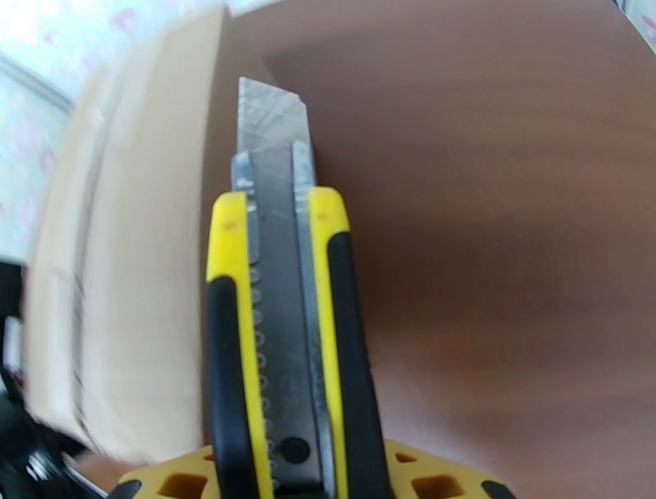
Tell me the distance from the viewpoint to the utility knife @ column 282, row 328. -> Roughly 7cm
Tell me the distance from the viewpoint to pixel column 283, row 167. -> Roughly 8cm
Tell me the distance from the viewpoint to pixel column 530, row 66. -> Roughly 23cm
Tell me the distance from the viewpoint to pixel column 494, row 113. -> Roughly 24cm
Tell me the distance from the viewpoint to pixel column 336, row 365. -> Roughly 6cm
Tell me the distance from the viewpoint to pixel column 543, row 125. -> Roughly 22cm
